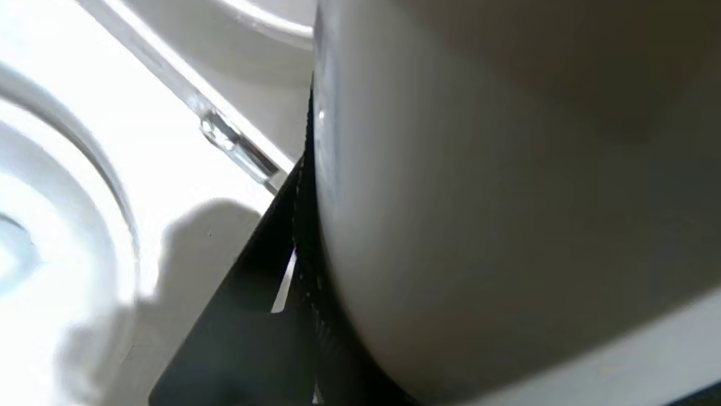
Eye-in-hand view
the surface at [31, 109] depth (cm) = 37.5
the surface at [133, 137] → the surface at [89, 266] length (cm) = 11.2
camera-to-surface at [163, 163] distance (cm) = 37.2
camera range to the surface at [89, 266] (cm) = 40.6
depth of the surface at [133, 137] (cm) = 36.8
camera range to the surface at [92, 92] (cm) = 36.4
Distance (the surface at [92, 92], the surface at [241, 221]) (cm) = 13.3
